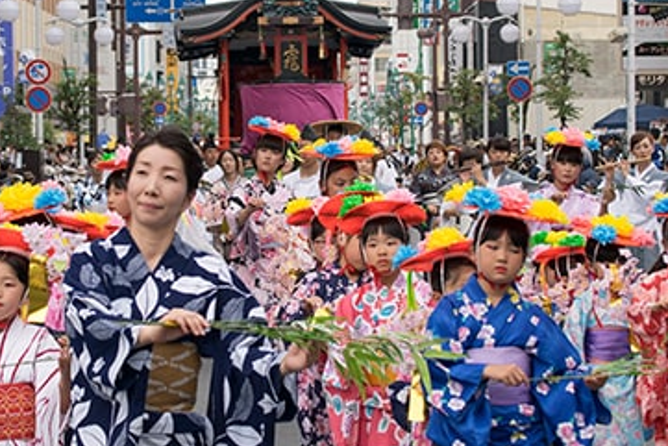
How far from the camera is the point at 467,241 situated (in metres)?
6.99

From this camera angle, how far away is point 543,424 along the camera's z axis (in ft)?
20.0

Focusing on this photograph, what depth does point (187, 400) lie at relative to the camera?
473 cm

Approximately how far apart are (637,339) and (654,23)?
157ft

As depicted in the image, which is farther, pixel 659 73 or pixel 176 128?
pixel 659 73

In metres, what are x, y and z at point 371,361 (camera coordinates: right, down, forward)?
(0.10, 0.40, 4.68)

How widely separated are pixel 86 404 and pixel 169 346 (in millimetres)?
346

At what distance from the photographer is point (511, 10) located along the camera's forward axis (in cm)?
4120

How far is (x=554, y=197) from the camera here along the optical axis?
1120cm

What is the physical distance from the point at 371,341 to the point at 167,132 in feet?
2.99

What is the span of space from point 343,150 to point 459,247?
11.3 feet

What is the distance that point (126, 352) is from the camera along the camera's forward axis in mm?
4670

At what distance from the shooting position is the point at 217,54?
23592 mm

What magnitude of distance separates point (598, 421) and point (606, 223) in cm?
257

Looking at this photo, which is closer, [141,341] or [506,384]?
[141,341]

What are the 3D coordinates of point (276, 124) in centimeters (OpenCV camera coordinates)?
(-44, -75, 1248)

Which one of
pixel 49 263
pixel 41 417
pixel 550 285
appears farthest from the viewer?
pixel 550 285

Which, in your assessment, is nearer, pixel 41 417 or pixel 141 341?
pixel 141 341

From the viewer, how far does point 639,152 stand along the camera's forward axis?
14519 mm

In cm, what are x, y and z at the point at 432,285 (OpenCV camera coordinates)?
(44, 28, 738)

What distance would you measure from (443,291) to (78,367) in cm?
272

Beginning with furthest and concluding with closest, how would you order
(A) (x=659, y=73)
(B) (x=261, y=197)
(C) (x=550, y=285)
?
(A) (x=659, y=73) → (B) (x=261, y=197) → (C) (x=550, y=285)

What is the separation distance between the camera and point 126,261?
486 cm
